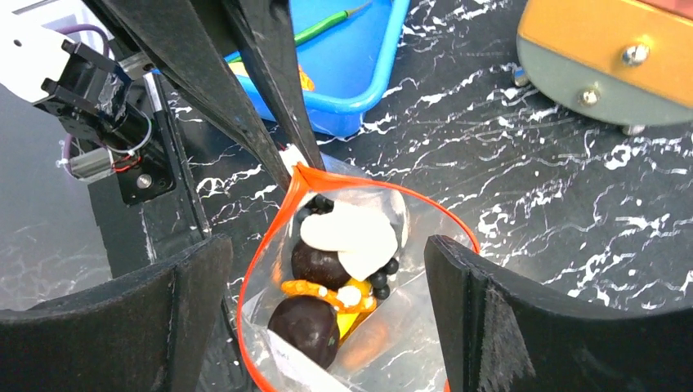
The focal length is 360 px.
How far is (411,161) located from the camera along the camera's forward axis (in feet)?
1.521

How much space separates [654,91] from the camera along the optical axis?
1.209 ft

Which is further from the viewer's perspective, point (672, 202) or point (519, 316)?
point (672, 202)

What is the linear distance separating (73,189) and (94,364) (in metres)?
0.524

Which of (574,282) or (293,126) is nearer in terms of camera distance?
(293,126)

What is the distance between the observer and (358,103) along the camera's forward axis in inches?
13.75

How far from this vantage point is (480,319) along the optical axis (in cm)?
8.8

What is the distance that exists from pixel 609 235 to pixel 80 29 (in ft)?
2.576

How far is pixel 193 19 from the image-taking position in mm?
110

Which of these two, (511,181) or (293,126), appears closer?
(293,126)

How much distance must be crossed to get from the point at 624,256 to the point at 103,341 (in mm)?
515

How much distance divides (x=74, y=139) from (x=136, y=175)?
0.118 m

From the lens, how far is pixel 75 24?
1.840 feet

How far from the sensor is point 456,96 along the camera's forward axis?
49.0 cm

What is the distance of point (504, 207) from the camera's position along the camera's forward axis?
1.442 ft

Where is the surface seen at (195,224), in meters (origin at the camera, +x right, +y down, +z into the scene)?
(-0.193, 0.032, 0.452)

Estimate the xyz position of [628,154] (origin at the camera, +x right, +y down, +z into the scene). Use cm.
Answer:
(36.4, -5.8, 45.4)
